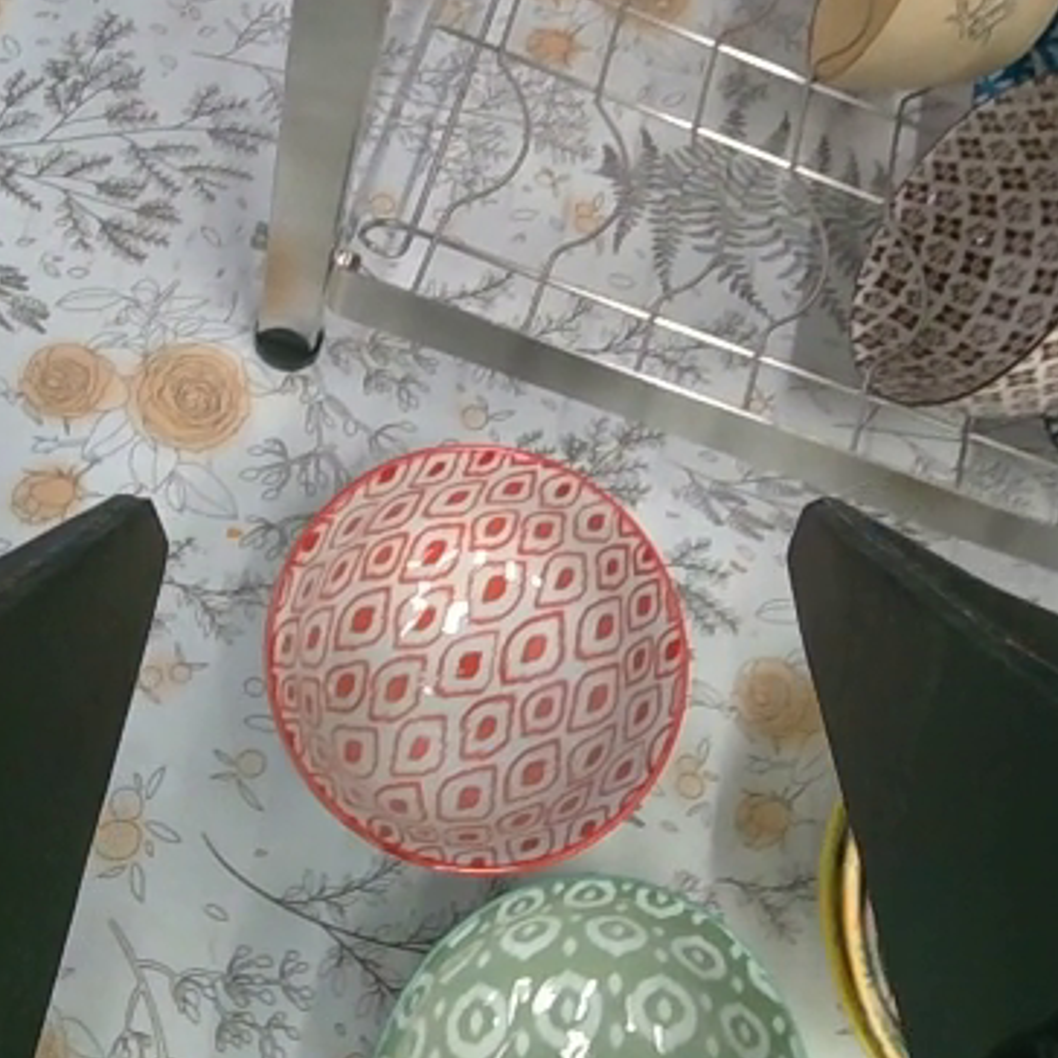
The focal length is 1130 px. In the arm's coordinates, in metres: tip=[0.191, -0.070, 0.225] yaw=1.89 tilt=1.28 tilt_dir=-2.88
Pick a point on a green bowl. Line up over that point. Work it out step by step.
Green bowl: pixel (574, 975)
Going straight down, the gripper lands at: (346, 718)
Error right in the picture ≈ 0.060 m
Error up in the picture ≈ -0.066 m
Picture right, in the arm's axes = (cos(yaw), sin(yaw)) = (cos(1.89), sin(1.89)) = (-0.314, 0.949)
Picture up, in the arm's axes = (-sin(yaw), cos(yaw)) = (-0.949, -0.314)
Move = error right × picture right + error up × picture up = 0.060 × (-0.314, 0.949) + (-0.066) × (-0.949, -0.314) = (0.044, 0.078) m
Goal = tip + move = (0.191, -0.070) + (0.044, 0.078) = (0.235, 0.008) m
Distance to move = √(0.044² + 0.078²) = 0.090 m
Lined up before moving (within 0.02 m)? 0.090 ≥ 0.02, so no
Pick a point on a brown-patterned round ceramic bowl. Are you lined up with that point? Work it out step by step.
Brown-patterned round ceramic bowl: pixel (1021, 268)
Going straight down, the gripper lands at: (346, 718)
Error right in the picture ≈ 0.188 m
Error up in the picture ≈ 0.124 m
Picture right, in the arm's axes = (cos(yaw), sin(yaw)) = (cos(1.89), sin(1.89)) = (-0.314, 0.949)
Picture up, in the arm's axes = (-sin(yaw), cos(yaw)) = (-0.949, -0.314)
Move = error right × picture right + error up × picture up = 0.188 × (-0.314, 0.949) + 0.124 × (-0.949, -0.314) = (-0.177, 0.139) m
Goal = tip + move = (0.191, -0.070) + (-0.177, 0.139) = (0.014, 0.069) m
Distance to move = √((-0.177)² + 0.139²) = 0.225 m
Lined up (within 0.02 m)? 0.225 ≥ 0.02, so no
